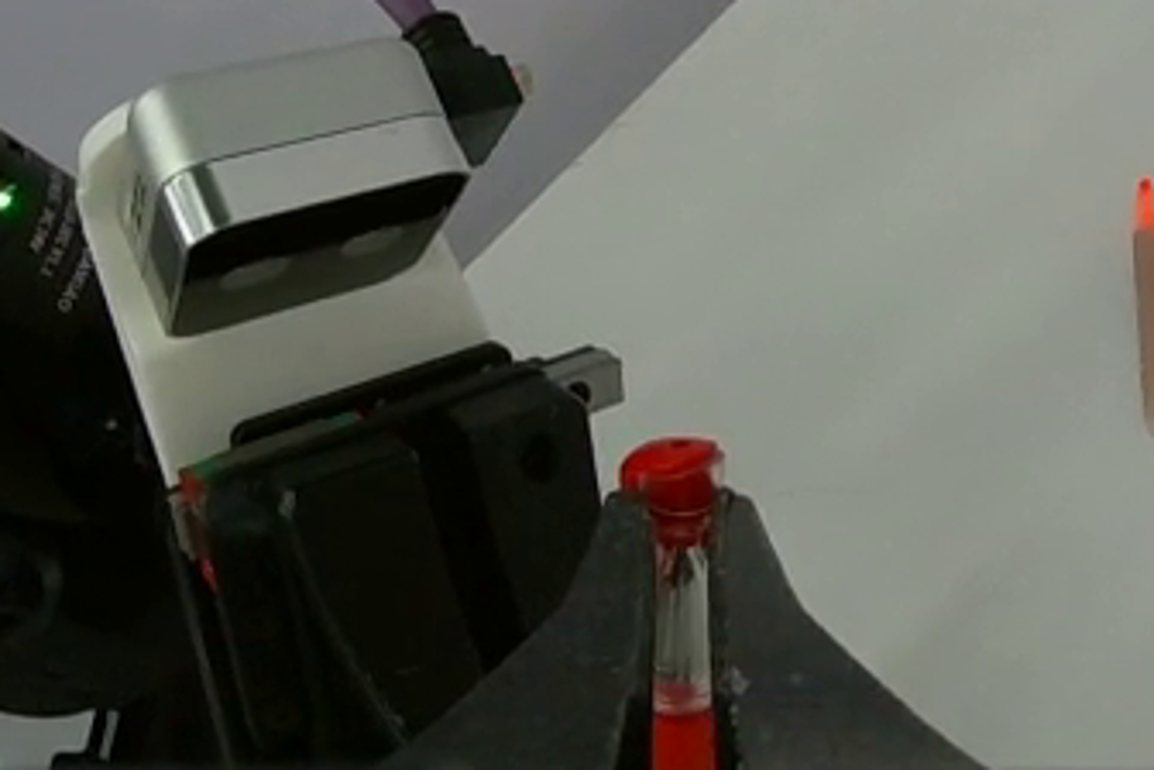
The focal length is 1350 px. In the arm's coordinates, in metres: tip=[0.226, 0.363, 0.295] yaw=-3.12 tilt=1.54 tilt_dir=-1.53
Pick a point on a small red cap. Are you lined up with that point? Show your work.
Small red cap: pixel (678, 476)
Going straight down, the gripper lands at: (687, 531)
Gap right in the picture ≈ 0.004 m
Gap up in the picture ≈ 0.001 m
Picture right, in the arm's axes = (cos(yaw), sin(yaw)) = (cos(-3.12), sin(-3.12)) = (-1.000, -0.022)
Picture up, in the arm's axes = (-sin(yaw), cos(yaw)) = (0.022, -1.000)
Move = gap right * picture right + gap up * picture up = 0.004 * (-1.000, -0.022) + 0.001 * (0.022, -1.000) = (-0.004, -0.001) m
Goal = tip + move = (0.226, 0.363) + (-0.004, -0.001) = (0.222, 0.362) m
Length of the move = sqrt((-0.004)^2 + (-0.001)^2) = 0.004 m
Lined up (within 0.02 m)? 0.004 < 0.02, so yes
